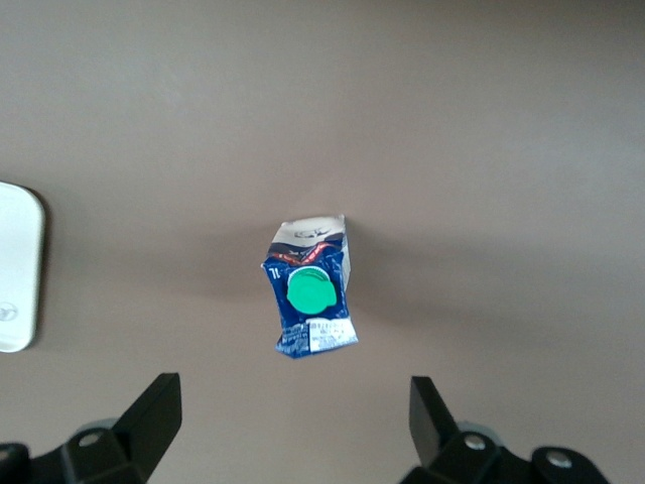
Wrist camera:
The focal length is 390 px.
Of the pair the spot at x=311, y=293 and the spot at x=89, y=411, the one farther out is the spot at x=89, y=411.
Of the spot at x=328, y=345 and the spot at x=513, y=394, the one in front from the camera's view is the spot at x=328, y=345.
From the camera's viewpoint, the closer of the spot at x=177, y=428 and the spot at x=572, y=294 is the spot at x=177, y=428.
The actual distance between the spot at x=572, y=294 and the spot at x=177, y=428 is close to 49 cm.
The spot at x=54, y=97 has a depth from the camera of 44 cm.
